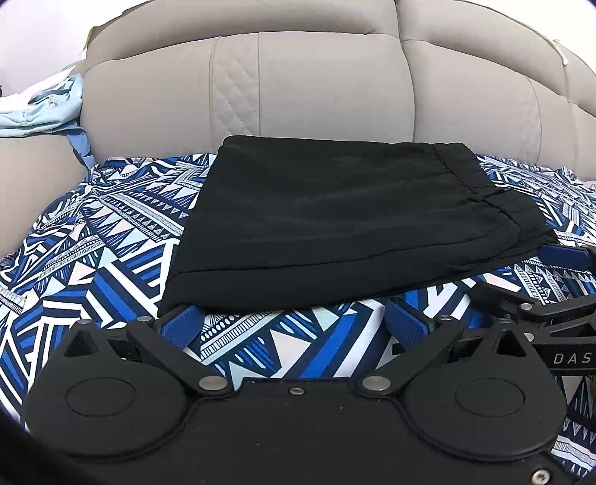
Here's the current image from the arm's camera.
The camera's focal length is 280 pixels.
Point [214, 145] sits forty-four centimetres from the camera.
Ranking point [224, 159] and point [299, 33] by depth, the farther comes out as point [299, 33].
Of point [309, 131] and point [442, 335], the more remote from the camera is point [309, 131].
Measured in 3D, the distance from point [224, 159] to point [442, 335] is twenty-seven centimetres.
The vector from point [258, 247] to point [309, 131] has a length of thirty-three centimetres.
